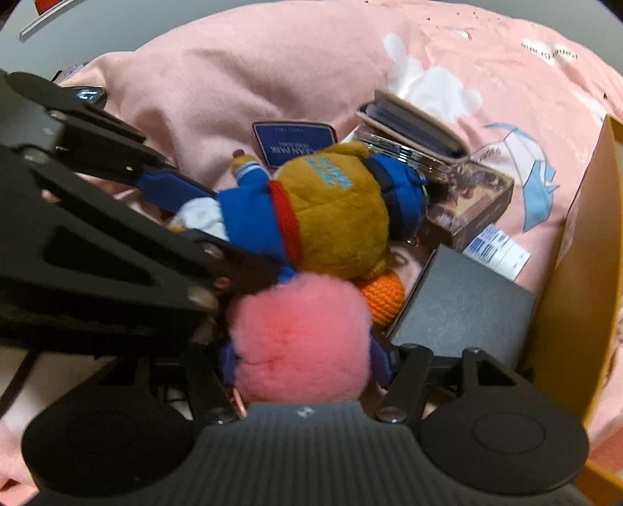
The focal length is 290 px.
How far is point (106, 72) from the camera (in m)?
0.154
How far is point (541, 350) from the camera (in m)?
0.105
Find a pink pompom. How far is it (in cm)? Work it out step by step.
Position in the image: (300, 335)
Edges: (231, 339), (370, 339)
Size in pixels = 370 − 231 = 139 px
Actual size ≈ 5.5 cm
Depth = focal length × actual size ÷ size in pixels = 290 × 5.5 ÷ 139 = 11.5 cm
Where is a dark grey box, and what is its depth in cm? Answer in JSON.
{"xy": [467, 308], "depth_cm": 14.1}
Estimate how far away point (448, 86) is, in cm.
25.3
